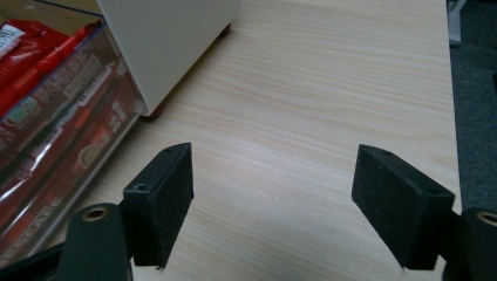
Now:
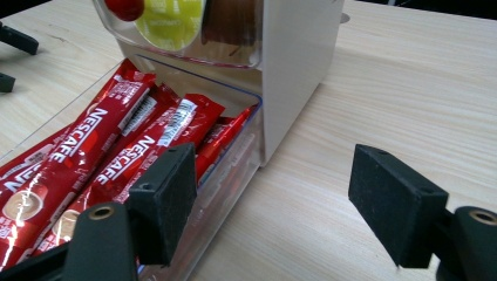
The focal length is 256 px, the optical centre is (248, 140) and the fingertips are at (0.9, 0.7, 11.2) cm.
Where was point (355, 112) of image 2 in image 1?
[268, 57]
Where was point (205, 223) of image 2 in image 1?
[48, 171]
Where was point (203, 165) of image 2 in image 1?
[10, 99]
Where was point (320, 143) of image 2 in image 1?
[225, 90]
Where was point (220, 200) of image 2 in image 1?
[72, 149]
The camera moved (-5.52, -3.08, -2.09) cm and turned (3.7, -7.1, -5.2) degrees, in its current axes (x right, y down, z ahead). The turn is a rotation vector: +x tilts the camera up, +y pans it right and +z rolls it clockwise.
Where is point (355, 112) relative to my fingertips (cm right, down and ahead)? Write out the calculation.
Match in image 1: (268, 57)
Lens distortion: small
With the camera's turn undone = (268, 57) rotated by (-3.7, 7.1, 5.2) degrees = (306, 77)
Disparity in x = 306 − 355 = -49 px
Pixels from centre = 306 − 248 = 58 px
Depth = (focal length × move right − pixels from centre × move ahead) / disparity = (256 × (-5.52) − 58 × (-2.09)) / (-49) = (-1413.12 − (-121.22)) / (-49) = -1291.9 / (-49) = 26.4 cm
Right of the camera = (x − centre x) × depth / focal length = (355 − 248) × 26.4 / 256 = 11.0 cm
Down from the camera = (y − centre y) × depth / focal length = (112 − 140) × 26.4 / 256 = -2.9 cm
Offset = (right, down, depth) − fingertips = (11.0, -2.9, 26.4) − (0.9, 0.7, 11.2) = (10.1, -3.6, 15.2) cm
If I closed now, would that point be between the fingertips? no
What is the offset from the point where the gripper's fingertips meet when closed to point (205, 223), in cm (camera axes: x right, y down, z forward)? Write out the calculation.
Match in image 1: (48, 171)
Lens distortion: small
With the camera's turn undone = (48, 171) rotated by (-3.7, 7.1, 5.2) degrees = (91, 169)
Disparity in x = 91 − 205 = -114 px
Pixels from centre = 91 − 248 = -157 px
Depth = (focal length × move right − pixels from centre × move ahead) / disparity = (256 × (-5.52) − (-157) × (-2.09)) / (-114) = (-1413.12 − 328.13) / (-114) = -1741.25 / (-114) = 15.3 cm
Right of the camera = (x − centre x) × depth / focal length = (205 − 248) × 15.3 / 256 = -2.6 cm
Down from the camera = (y − centre y) × depth / focal length = (223 − 140) × 15.3 / 256 = 5.0 cm
Offset = (right, down, depth) − fingertips = (-2.6, 5.0, 15.3) − (0.9, 0.7, 11.2) = (-3.5, 4.3, 4.1) cm
If I closed now, would that point be between the fingertips? no
